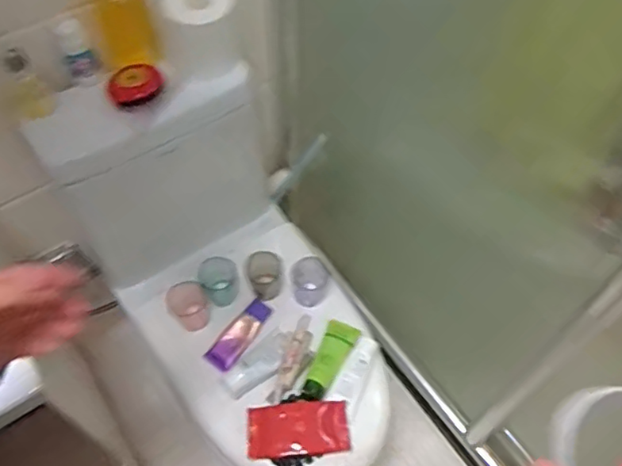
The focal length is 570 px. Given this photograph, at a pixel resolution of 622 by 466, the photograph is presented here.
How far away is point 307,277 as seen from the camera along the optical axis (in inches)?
37.83

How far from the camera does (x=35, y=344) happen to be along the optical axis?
43.7cm

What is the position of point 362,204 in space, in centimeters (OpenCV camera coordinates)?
(14.3, -7.9, 160.3)

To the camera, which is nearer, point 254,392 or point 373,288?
point 254,392

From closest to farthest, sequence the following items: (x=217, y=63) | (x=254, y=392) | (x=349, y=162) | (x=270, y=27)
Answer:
(x=217, y=63), (x=254, y=392), (x=270, y=27), (x=349, y=162)

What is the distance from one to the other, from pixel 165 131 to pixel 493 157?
94.9cm

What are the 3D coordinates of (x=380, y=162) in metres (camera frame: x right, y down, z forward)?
(0.186, -0.188, 1.531)

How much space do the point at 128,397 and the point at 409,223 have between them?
87.0 cm

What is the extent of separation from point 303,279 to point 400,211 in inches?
27.32

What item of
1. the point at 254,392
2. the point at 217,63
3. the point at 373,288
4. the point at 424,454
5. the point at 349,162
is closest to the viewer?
the point at 217,63

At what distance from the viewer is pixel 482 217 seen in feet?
5.164

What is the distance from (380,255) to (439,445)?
0.602 m

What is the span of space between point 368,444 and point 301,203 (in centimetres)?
81.8

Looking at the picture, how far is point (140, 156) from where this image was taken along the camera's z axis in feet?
2.832

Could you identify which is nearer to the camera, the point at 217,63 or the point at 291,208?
the point at 217,63

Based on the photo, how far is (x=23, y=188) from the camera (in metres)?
0.949

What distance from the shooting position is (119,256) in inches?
53.61

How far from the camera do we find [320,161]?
151.2 cm

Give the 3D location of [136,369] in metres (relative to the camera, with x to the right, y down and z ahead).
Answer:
(-0.387, 0.303, 1.270)

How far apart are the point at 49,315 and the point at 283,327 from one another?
570mm

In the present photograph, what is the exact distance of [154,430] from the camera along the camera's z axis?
1.276m

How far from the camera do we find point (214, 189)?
4.503ft

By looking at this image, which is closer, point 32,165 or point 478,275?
point 32,165
